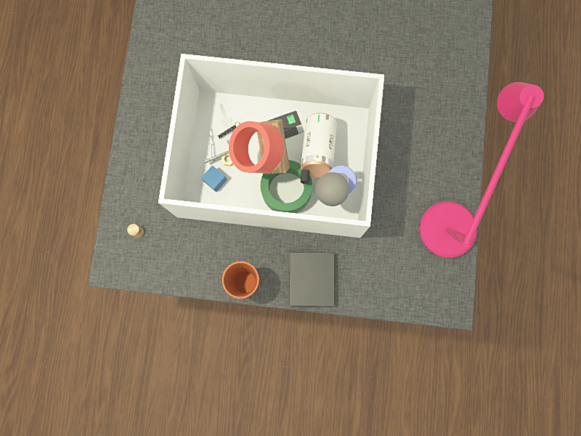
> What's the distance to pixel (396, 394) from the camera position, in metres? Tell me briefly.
1.853 m or so.
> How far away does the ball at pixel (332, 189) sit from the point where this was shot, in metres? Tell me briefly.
Somewhere near 1.084 m.
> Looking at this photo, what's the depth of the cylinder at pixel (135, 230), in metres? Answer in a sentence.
The cylinder at pixel (135, 230) sits about 1.200 m away.
